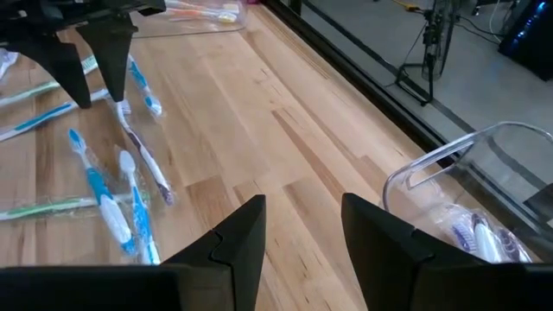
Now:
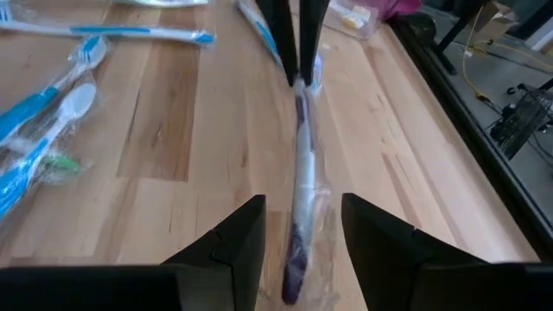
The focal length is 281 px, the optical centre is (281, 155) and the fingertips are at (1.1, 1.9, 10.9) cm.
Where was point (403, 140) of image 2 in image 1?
[287, 94]
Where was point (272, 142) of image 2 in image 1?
[187, 141]
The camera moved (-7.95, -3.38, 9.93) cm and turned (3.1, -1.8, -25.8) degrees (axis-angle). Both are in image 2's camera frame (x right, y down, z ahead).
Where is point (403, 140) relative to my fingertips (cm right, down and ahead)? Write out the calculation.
In image 1: (287, 94)
Lens distortion: small
Corrected for the turn = (287, 94) rotated by (-3.1, 1.8, 25.8) degrees = (318, 120)
Disparity in x = 318 - 403 = -85 px
Pixels from centre = 318 - 281 = 37 px
Depth = (focal length * move right - pixels from centre * move ahead) / disparity = (281 * (-7.95) - 37 * 9.93) / (-85) = (-2233.95 - 367.41) / (-85) = -2601.36 / (-85) = 30.6 cm
Right of the camera = (x - centre x) * depth / focal length = (403 - 281) * 30.6 / 281 = 13.3 cm
Down from the camera = (y - centre y) * depth / focal length = (140 - 155) * 30.6 / 281 = -1.6 cm
From the fingertips = (right, down, depth) - fingertips = (13.3, -1.6, 30.6) - (1.1, 1.9, 10.9) = (12.2, -3.5, 19.7) cm
Between the fingers? no
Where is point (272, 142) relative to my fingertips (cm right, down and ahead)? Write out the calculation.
In image 1: (187, 141)
Lens distortion: small
Corrected for the turn = (187, 141) rotated by (-3.1, 1.8, 25.8) degrees = (209, 119)
Disparity in x = 209 - 272 = -63 px
Pixels from centre = 209 - 281 = -72 px
Depth = (focal length * move right - pixels from centre * move ahead) / disparity = (281 * (-7.95) - (-72) * 9.93) / (-63) = (-2233.95 - (-714.96)) / (-63) = -1518.99 / (-63) = 24.1 cm
Right of the camera = (x - centre x) * depth / focal length = (272 - 281) * 24.1 / 281 = -0.8 cm
Down from the camera = (y - centre y) * depth / focal length = (142 - 155) * 24.1 / 281 = -1.1 cm
From the fingertips = (right, down, depth) - fingertips = (-0.8, -1.1, 24.1) - (1.1, 1.9, 10.9) = (-1.9, -3.0, 13.2) cm
Between the fingers? no
